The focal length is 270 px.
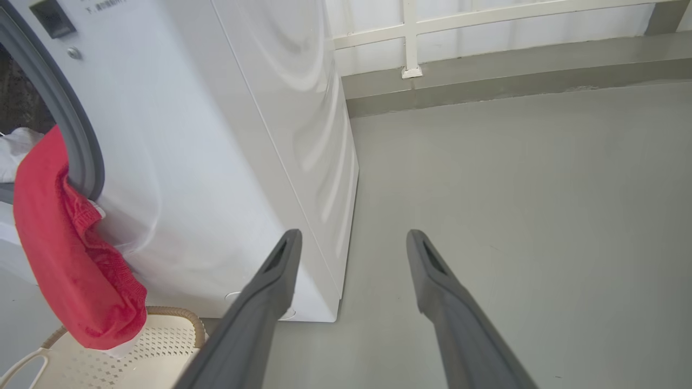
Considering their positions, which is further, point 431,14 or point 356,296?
point 431,14

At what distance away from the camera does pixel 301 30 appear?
0.347 metres

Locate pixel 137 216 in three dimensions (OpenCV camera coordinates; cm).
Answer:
(-24.2, 2.5, 30.3)

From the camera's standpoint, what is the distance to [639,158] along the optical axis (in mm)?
561

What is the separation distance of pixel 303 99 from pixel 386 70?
0.798 metres

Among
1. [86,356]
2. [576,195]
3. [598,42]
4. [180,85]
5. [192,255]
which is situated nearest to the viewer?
[180,85]

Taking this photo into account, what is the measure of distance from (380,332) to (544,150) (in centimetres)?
59.4

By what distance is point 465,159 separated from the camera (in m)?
0.685

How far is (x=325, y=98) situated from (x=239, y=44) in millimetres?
239

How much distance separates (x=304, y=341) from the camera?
438 mm

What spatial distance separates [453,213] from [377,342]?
307 millimetres

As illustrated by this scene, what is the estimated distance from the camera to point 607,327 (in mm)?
359

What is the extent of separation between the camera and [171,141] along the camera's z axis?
0.669 ft

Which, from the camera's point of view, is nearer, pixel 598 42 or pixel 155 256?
pixel 155 256

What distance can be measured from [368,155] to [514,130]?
412 millimetres

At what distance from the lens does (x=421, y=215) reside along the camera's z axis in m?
0.582

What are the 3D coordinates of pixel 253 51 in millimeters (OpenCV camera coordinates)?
(-79, -124, 226)

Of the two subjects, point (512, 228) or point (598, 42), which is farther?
point (598, 42)

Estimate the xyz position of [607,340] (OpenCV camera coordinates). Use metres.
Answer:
(0.365, 0.201, 0.348)

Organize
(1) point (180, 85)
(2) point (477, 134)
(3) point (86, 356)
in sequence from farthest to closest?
1. (2) point (477, 134)
2. (3) point (86, 356)
3. (1) point (180, 85)

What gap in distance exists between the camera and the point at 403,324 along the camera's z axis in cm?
42.4

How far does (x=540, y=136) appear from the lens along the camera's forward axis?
2.259 feet

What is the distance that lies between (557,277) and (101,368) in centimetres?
77.6
